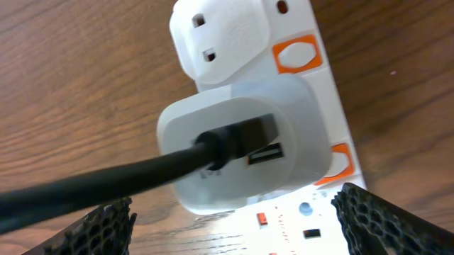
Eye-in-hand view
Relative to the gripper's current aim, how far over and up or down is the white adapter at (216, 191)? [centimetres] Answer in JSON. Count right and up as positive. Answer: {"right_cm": -0.3, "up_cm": 1.2}
